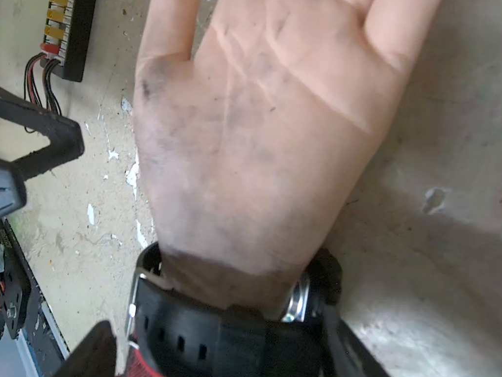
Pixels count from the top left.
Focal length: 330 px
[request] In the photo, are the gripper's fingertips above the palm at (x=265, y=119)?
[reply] No.
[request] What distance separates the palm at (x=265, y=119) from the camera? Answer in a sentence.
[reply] From the viewpoint of this photo, the palm is 10.1 centimetres away.
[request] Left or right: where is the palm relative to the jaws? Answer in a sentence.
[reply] In this image, the palm sits on the gripper's right.
